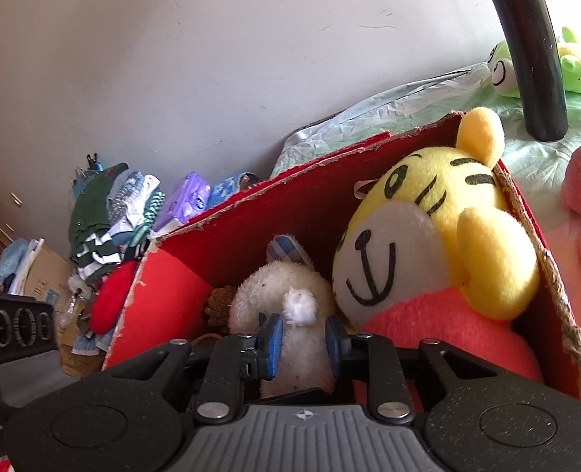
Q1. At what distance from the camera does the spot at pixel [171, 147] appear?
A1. About 727 millimeters

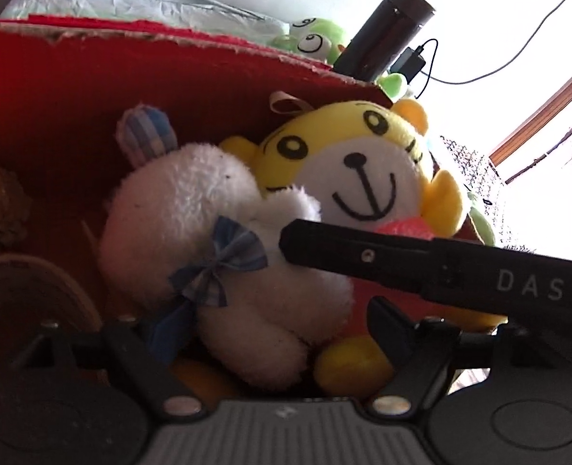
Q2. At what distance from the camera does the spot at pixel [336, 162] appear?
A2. About 190 millimeters

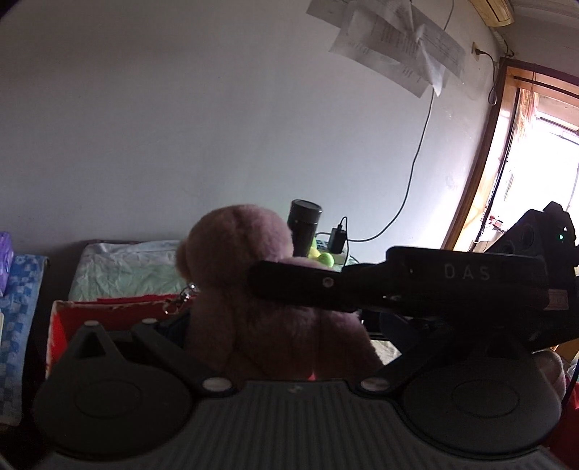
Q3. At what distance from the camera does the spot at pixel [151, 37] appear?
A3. About 387 millimeters

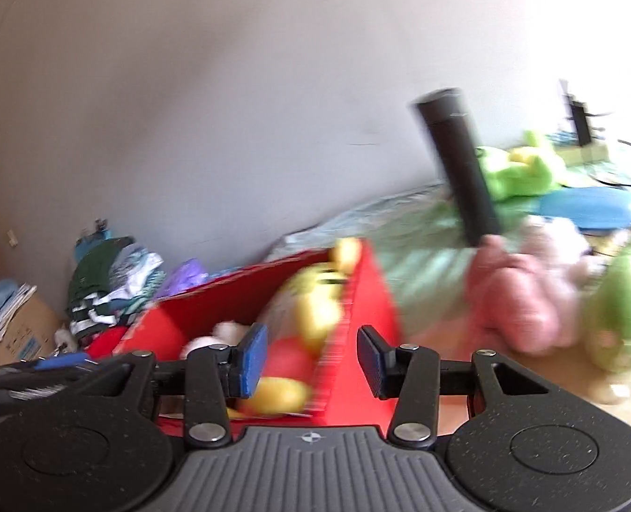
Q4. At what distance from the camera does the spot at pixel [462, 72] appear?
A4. About 527 millimeters

